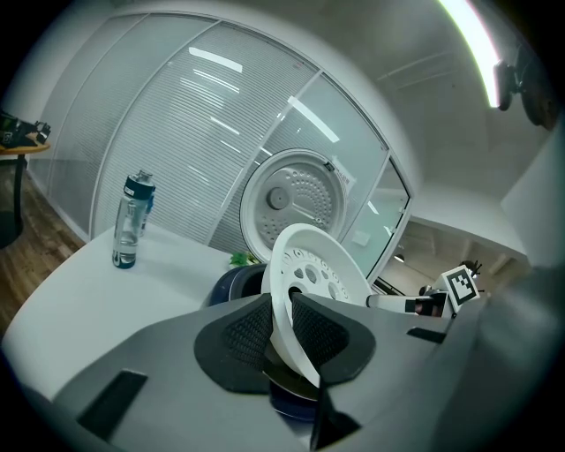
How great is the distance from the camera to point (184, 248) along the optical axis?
0.493m

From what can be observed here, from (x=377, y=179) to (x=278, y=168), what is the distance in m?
1.466

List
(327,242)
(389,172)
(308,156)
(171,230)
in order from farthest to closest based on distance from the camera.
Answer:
(389,172) > (171,230) > (308,156) > (327,242)

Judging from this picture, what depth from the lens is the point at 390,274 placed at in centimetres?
370.5

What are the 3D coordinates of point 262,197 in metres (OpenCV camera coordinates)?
(-0.035, -0.058, 0.248)

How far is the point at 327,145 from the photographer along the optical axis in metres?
0.973

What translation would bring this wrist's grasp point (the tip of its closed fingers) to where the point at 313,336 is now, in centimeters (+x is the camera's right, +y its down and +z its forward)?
(1.5, 2.3, -3.3)

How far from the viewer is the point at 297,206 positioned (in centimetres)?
28.7

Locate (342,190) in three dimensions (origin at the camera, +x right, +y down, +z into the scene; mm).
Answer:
(154, -95, 314)

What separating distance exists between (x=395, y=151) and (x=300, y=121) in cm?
130.0

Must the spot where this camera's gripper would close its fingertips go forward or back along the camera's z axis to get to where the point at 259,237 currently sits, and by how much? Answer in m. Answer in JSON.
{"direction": "forward", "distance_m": 0.156}

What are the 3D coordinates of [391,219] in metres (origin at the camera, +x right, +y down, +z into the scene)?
(1.592, -0.125, 1.611)

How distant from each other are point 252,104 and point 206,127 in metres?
0.362

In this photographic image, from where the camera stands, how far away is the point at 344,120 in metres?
0.951

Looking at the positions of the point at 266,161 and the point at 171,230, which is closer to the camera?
the point at 266,161

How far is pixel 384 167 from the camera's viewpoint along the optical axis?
1.191 m

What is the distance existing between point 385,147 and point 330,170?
1575 millimetres

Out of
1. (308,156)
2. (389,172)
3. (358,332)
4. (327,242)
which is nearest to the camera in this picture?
(358,332)

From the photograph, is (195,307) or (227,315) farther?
(195,307)

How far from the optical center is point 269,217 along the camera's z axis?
10.49 inches

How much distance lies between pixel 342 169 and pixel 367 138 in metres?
0.512

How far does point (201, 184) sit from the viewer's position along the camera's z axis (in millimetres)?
800

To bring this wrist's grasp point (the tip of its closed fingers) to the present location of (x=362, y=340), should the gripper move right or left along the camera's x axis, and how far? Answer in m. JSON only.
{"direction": "right", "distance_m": 0.028}

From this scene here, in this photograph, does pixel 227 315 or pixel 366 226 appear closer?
pixel 227 315

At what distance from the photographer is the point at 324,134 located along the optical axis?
3.090ft

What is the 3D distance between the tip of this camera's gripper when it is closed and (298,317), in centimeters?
2.4

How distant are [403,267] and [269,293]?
5512mm
